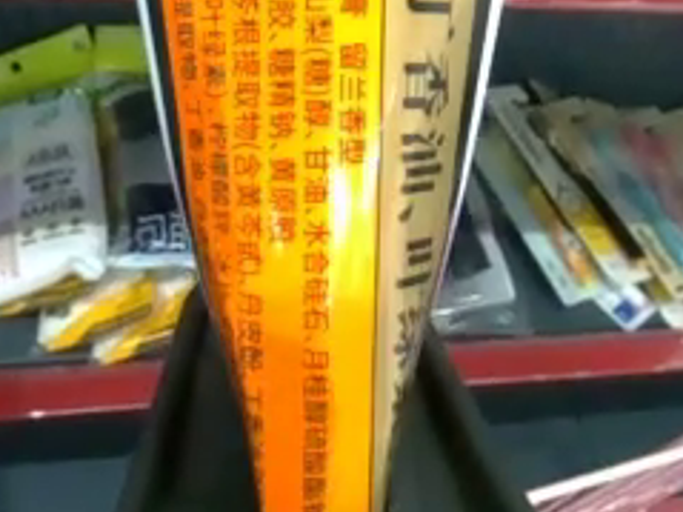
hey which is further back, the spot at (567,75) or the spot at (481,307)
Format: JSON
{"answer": "spot at (567,75)"}
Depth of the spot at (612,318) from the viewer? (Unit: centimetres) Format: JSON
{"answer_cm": 85.8}
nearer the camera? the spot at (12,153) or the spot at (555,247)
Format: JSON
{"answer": "spot at (12,153)"}
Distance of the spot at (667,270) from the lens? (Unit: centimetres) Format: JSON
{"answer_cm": 88.2}
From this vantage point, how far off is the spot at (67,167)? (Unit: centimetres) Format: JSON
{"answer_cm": 71.0}
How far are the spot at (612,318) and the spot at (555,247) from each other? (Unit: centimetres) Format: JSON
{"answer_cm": 7.9}
